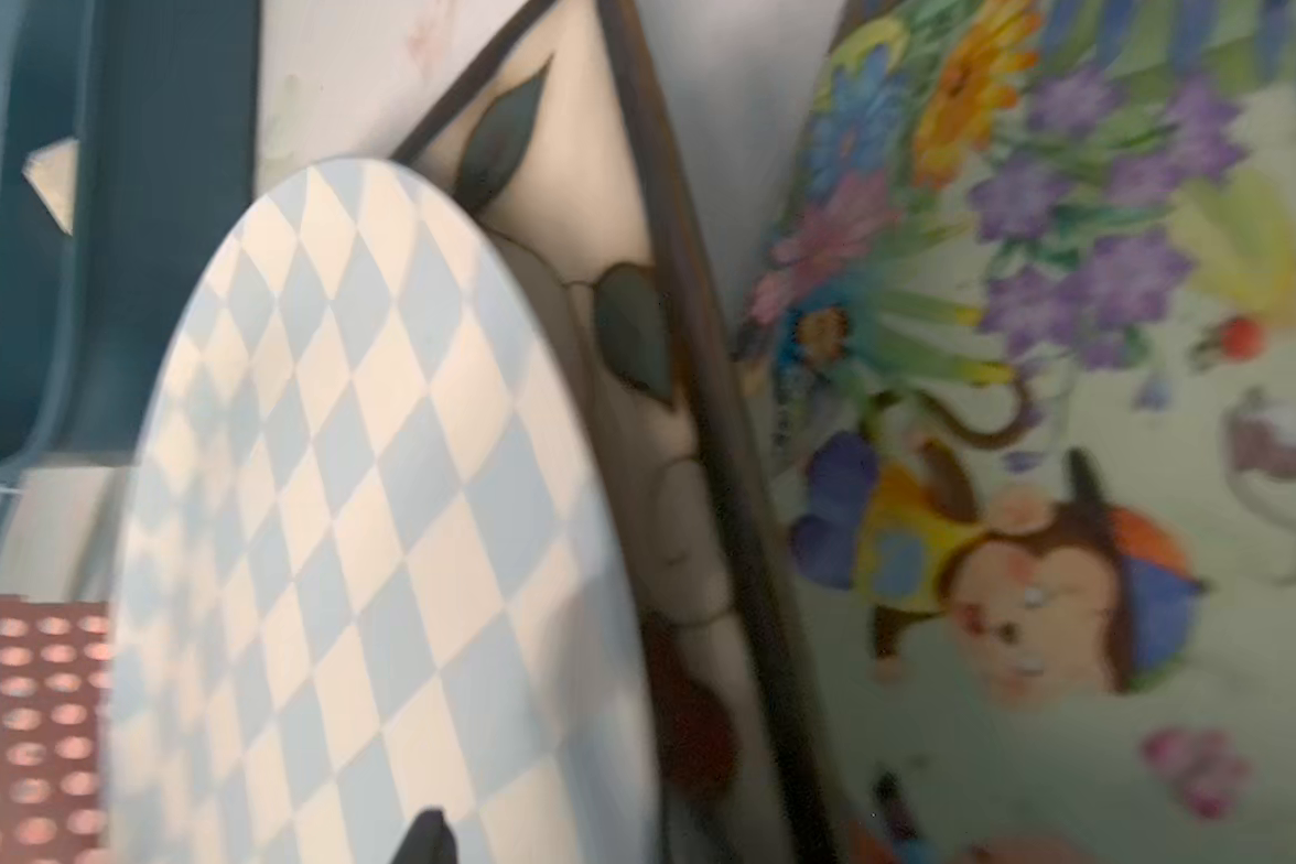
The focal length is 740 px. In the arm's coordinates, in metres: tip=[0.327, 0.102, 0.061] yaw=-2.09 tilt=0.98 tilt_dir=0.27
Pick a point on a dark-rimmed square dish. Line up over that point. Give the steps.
Dark-rimmed square dish: at (628, 105)
Where the gripper would land: (755, 761)
Error right in the picture ≈ 0.003 m
Error up in the picture ≈ 0.099 m
Picture right, in the arm's axes = (cos(yaw), sin(yaw)) = (cos(-2.09), sin(-2.09)) = (-0.496, -0.868)
Picture up, in the arm's axes = (-sin(yaw), cos(yaw)) = (0.868, -0.496)
Move = error right × picture right + error up × picture up = 0.003 × (-0.496, -0.868) + 0.099 × (0.868, -0.496) = (0.084, -0.052) m
New position = tip + move = (0.327, 0.102) + (0.084, -0.052) = (0.411, 0.050) m
Length of the move = √(0.084² + (-0.052)²) = 0.099 m
Lined up before the move (within 0.02 m)? 0.099 ≥ 0.02, so no
